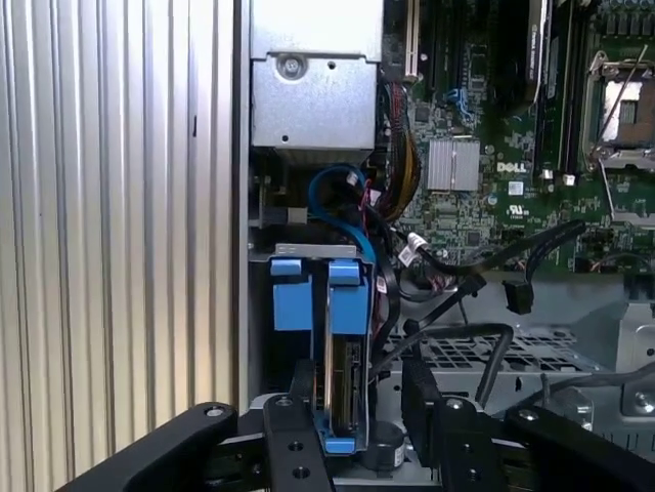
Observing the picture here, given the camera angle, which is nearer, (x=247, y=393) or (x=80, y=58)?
(x=247, y=393)

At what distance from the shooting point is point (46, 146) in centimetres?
36.1

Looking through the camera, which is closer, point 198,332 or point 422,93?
point 422,93

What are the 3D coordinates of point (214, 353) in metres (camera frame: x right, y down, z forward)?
(-0.108, 0.098, 0.384)

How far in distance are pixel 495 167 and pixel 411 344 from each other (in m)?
0.17

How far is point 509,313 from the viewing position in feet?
1.25

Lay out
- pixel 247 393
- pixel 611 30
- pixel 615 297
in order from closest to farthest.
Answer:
pixel 247 393 → pixel 611 30 → pixel 615 297

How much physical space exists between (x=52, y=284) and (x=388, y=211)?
317 millimetres

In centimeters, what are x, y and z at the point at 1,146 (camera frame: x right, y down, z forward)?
(-29.5, -9.4, 36.1)

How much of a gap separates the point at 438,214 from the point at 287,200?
14.8 centimetres

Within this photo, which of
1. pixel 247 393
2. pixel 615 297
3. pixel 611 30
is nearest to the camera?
pixel 247 393

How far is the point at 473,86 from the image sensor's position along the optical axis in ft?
1.13

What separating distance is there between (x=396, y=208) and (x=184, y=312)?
0.726 ft

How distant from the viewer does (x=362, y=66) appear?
0.20 metres

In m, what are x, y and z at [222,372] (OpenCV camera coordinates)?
(-0.101, 0.117, 0.386)

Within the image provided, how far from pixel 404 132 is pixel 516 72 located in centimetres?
9.8

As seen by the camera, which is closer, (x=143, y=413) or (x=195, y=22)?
(x=195, y=22)

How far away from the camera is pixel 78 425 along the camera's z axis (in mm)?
386

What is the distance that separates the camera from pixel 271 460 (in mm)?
83

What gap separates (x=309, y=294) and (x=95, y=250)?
0.25m

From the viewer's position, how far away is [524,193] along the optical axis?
0.36 metres

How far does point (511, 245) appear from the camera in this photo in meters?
0.36

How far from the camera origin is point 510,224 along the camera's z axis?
359 mm
